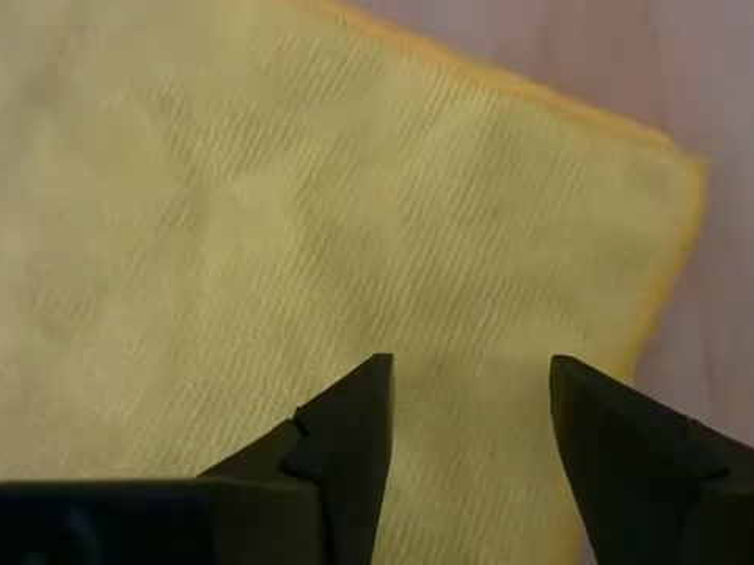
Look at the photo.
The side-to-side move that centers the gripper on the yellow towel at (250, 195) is 53 mm left.
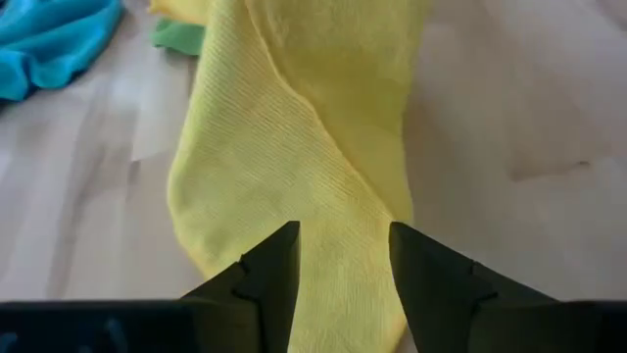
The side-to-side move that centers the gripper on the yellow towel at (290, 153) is 22 mm left.
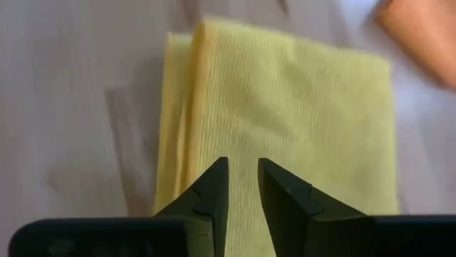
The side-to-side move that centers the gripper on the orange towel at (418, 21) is 133 mm right.
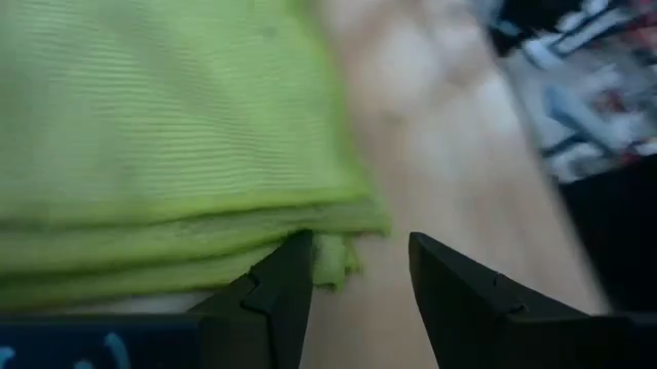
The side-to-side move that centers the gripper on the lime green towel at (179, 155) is 50 mm left.
